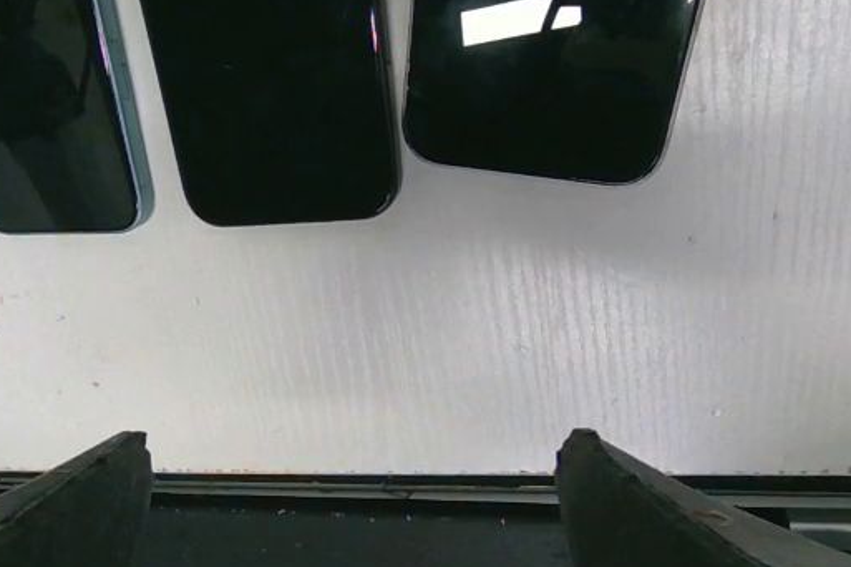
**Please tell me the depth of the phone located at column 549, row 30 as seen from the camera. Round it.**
7 inches

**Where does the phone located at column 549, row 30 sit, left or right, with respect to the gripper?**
right

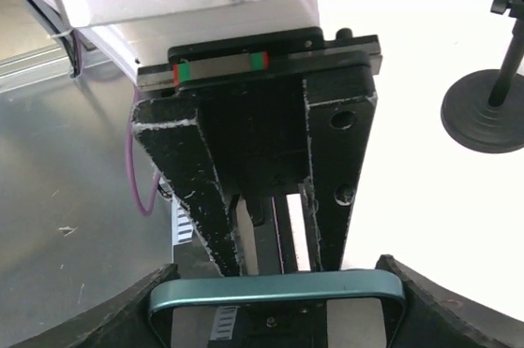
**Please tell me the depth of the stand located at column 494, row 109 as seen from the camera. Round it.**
18 inches

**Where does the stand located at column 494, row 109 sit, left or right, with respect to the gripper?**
right

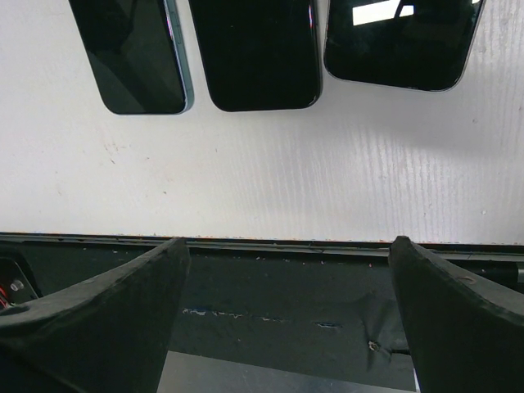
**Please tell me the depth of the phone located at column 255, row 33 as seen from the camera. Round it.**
8 inches

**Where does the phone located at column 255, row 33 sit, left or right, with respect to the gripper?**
left

